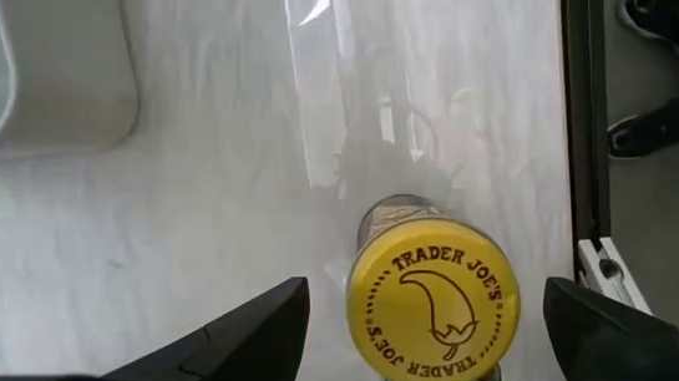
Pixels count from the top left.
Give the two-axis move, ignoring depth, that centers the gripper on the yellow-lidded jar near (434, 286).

right: 0.0 centimeters, then up: 0.5 centimeters

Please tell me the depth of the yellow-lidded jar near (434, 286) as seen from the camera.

approx. 10.5 centimeters

